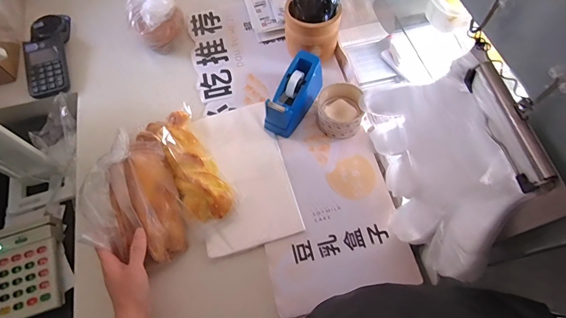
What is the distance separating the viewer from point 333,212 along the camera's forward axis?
0.522 m

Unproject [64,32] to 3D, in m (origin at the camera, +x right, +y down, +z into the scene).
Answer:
(-0.460, -0.267, 0.688)

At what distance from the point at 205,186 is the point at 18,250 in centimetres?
36.4

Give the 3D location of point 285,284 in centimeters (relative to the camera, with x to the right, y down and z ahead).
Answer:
(0.4, 18.5, 48.0)

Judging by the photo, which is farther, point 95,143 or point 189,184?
point 95,143

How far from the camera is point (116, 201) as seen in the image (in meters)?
0.473

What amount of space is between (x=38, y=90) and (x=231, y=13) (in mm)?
417

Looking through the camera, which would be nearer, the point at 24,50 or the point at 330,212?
the point at 330,212

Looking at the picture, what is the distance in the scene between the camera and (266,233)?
510 mm

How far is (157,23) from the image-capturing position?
0.632 meters

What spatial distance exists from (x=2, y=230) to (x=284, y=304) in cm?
52.4

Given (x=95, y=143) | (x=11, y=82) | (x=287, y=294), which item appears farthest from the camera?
(x=11, y=82)

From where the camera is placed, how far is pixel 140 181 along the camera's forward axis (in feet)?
1.606

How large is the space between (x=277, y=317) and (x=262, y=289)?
44 mm

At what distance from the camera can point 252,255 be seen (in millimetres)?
500

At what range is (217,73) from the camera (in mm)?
649

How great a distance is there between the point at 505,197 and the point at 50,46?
2.651 feet

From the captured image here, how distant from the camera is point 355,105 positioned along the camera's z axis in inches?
22.26

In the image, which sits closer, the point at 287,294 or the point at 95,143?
the point at 287,294

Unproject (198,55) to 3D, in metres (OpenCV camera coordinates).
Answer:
(-0.174, -0.213, 0.673)

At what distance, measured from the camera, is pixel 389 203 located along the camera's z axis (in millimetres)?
524

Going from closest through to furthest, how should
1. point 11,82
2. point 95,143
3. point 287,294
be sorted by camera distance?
point 287,294 < point 95,143 < point 11,82

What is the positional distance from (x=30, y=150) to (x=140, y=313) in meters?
0.373
